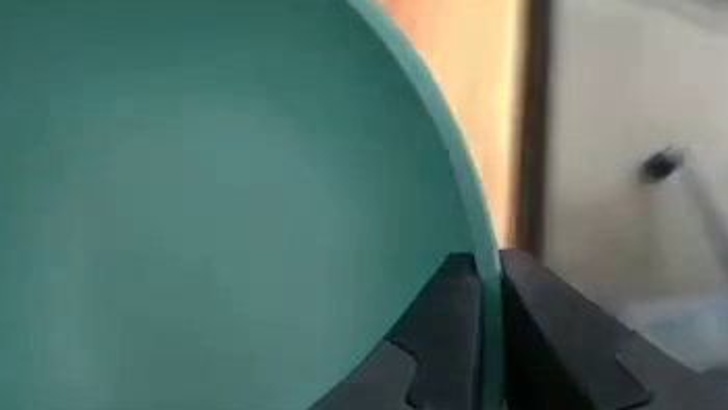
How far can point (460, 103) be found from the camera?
0.323 meters

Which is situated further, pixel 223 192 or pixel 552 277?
pixel 223 192

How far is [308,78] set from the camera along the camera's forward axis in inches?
5.02

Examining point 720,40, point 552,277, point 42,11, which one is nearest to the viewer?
point 552,277

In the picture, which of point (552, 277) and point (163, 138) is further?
point (163, 138)

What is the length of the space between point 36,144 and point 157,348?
49 millimetres

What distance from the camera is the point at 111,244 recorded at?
0.487 feet

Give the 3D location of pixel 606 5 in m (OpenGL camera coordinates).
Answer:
(0.566, 0.465, -1.503)

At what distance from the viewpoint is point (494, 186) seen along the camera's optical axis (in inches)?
12.55

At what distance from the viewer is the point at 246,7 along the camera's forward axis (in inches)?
4.87

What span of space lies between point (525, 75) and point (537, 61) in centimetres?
1.2

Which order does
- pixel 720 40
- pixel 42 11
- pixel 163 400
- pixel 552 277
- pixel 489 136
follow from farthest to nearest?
1. pixel 720 40
2. pixel 489 136
3. pixel 163 400
4. pixel 42 11
5. pixel 552 277

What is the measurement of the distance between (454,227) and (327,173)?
3.1 centimetres

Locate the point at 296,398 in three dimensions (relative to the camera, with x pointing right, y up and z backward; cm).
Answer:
(-1.3, -4.0, -14.3)

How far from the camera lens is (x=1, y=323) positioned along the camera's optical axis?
150mm

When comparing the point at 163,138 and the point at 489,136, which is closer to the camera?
the point at 163,138

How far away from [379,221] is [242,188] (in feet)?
0.100

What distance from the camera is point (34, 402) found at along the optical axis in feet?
0.493

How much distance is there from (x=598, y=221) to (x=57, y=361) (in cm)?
136.5

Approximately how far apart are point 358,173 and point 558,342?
6.6cm

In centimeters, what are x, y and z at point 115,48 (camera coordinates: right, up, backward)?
(-4.8, 3.1, -13.5)

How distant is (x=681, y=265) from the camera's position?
1434mm

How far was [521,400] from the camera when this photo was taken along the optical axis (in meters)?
0.086
